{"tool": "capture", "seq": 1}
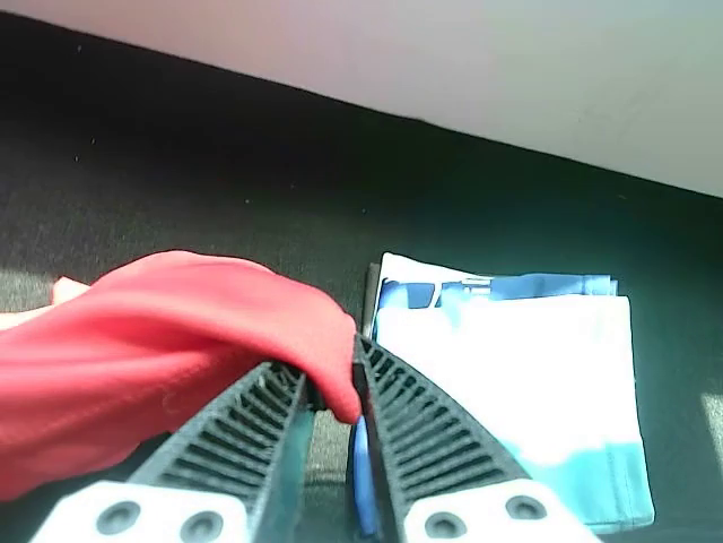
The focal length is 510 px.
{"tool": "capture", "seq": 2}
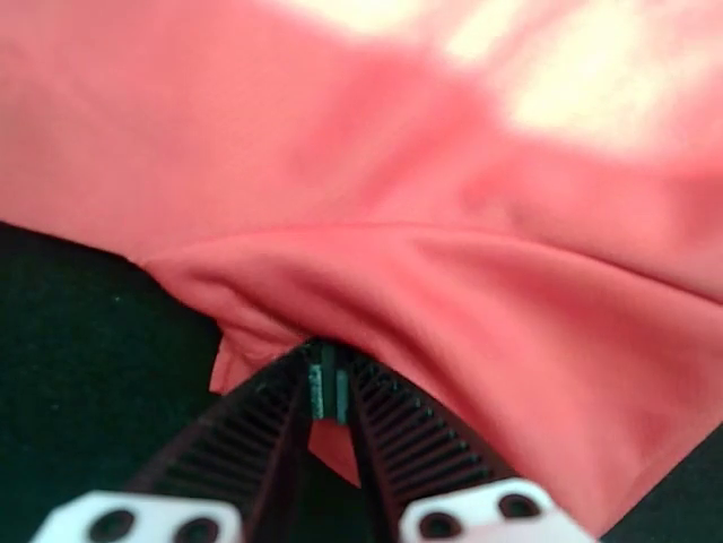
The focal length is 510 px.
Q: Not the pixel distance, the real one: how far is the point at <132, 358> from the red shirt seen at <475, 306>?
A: around 9.0 cm
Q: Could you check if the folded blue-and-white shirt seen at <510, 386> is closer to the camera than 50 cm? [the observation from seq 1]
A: yes
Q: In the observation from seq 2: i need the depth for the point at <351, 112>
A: around 12.3 cm
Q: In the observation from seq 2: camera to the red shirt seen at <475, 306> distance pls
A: around 12.6 cm
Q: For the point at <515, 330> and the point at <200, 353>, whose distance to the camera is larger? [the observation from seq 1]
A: the point at <515, 330>
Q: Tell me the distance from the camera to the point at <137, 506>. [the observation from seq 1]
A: around 7.6 cm
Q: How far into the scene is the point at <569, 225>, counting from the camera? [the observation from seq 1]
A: around 45.6 cm
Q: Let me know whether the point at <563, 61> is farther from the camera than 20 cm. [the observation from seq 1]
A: yes
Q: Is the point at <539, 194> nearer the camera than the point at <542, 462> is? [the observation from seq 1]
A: no
